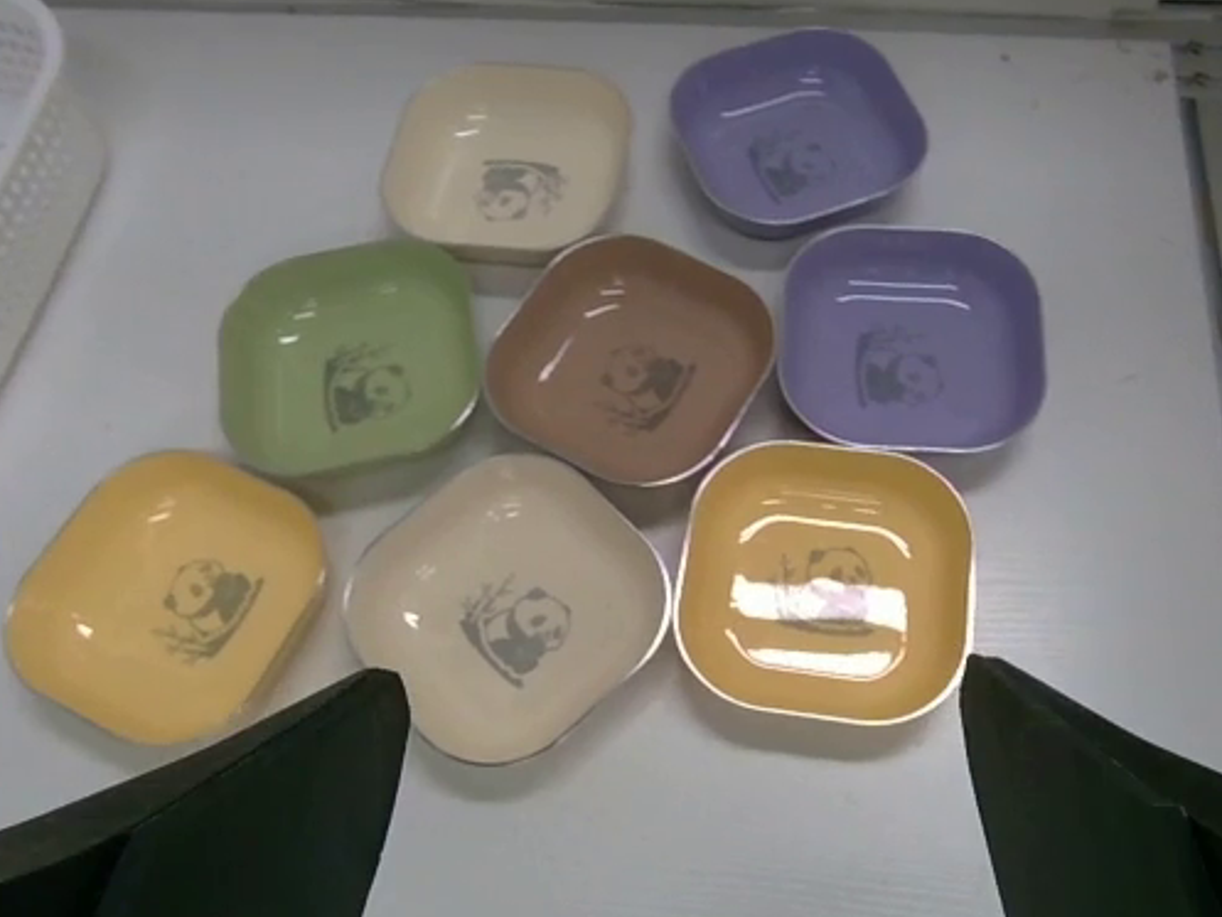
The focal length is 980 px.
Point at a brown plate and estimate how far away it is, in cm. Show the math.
Pixel: (638, 352)
Edge pixels: (524, 301), (738, 417)
Size in the image = √((738 − 524)² + (417 − 301)²) = 243 px
Actual size ≈ 13.8 cm
Depth = focal length × actual size ÷ size in the image = 980 × 13.8 ÷ 243 = 55.7 cm
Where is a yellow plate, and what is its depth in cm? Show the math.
Pixel: (827, 556)
Edge pixels: (683, 565), (971, 601)
Size in the image = √((971 − 683)² + (601 − 565)²) = 290 px
Actual size ≈ 14.3 cm
Depth = focal length × actual size ÷ size in the image = 980 × 14.3 ÷ 290 = 48.3 cm
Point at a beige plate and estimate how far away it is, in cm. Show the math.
Pixel: (510, 598)
Edge pixels: (419, 507), (593, 705)
Size in the image = √((593 − 419)² + (705 − 507)²) = 264 px
Actual size ≈ 13.8 cm
Depth = focal length × actual size ÷ size in the image = 980 × 13.8 ÷ 264 = 51.2 cm
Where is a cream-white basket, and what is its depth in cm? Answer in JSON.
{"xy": [13, 151], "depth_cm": 52.5}
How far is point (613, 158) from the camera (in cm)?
61.6
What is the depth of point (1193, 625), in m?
0.500
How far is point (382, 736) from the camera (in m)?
0.139
